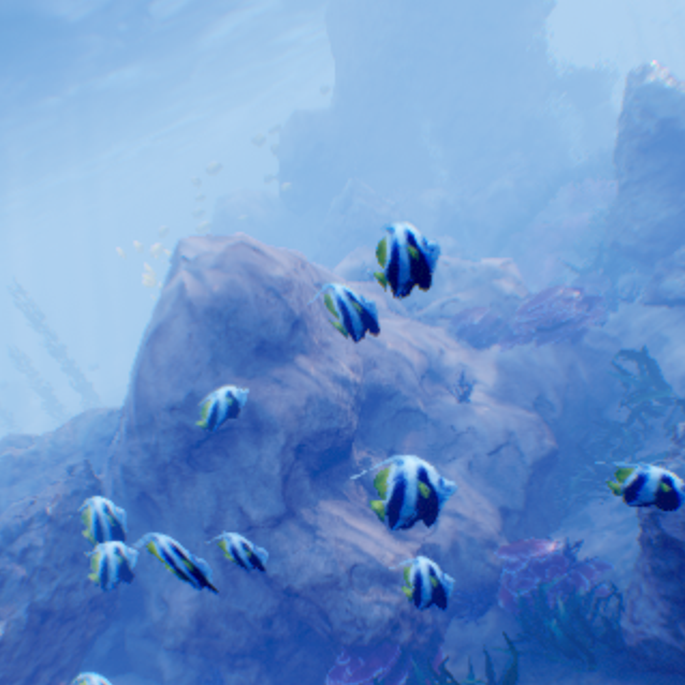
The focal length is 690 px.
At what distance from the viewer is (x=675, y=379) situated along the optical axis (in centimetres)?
1122

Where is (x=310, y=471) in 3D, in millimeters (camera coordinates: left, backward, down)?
(427, -9007, 1761)

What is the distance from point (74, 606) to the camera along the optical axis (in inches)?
325

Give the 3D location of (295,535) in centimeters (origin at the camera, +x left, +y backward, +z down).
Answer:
(59, -828, 244)

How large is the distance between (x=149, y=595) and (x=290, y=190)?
25.8 metres

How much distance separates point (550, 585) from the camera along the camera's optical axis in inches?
341

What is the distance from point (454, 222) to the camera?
93.4ft

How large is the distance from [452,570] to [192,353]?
461 centimetres

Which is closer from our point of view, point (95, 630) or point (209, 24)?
point (95, 630)

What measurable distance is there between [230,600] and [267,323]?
375 centimetres

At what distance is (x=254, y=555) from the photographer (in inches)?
173

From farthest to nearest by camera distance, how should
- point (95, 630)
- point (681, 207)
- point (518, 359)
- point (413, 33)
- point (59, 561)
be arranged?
1. point (413, 33)
2. point (681, 207)
3. point (518, 359)
4. point (95, 630)
5. point (59, 561)

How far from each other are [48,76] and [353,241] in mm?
12187

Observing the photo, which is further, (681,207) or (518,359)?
(681,207)

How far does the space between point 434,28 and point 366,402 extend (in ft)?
79.4

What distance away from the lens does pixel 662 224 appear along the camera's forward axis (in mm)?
14615

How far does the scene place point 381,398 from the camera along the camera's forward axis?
35.5 ft

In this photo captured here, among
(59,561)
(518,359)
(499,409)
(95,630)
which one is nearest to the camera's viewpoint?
(59,561)

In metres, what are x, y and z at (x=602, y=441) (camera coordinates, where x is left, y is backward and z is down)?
(-4.16, -10.84, 1.63)

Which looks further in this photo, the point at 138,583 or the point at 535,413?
the point at 535,413

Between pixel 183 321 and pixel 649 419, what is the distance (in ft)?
24.6

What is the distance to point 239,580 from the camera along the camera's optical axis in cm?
869

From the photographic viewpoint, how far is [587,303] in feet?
42.2
